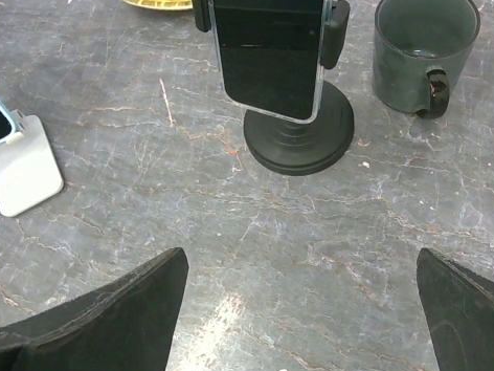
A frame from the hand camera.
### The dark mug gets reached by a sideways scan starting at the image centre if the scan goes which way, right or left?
Right

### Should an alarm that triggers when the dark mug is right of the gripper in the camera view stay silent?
No

